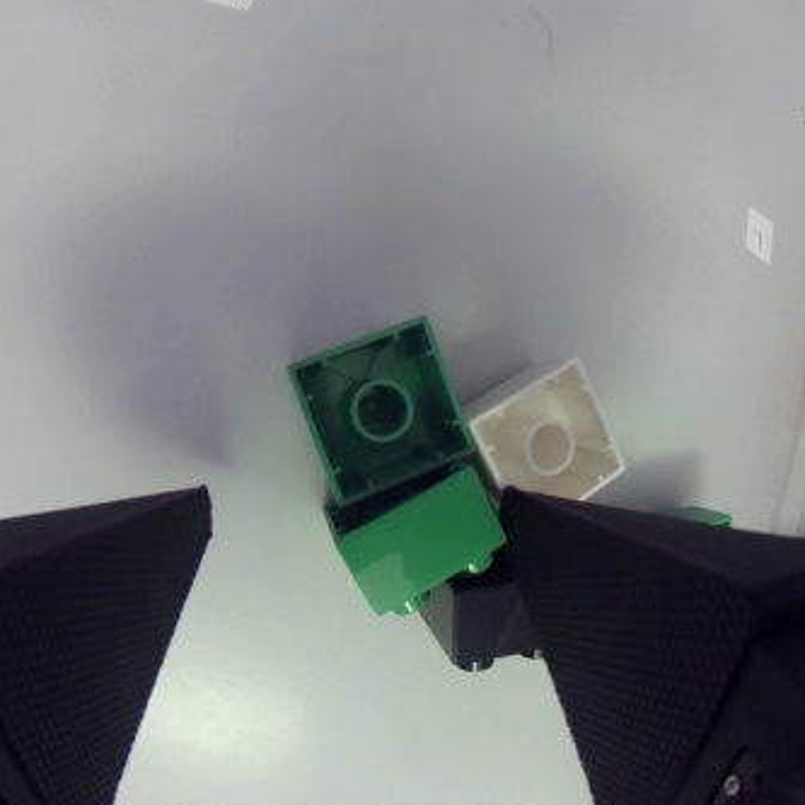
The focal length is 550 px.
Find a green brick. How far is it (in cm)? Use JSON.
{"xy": [419, 535], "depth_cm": 10.5}
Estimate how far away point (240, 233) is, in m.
0.13
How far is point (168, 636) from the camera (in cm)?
9.1
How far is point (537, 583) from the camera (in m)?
0.09
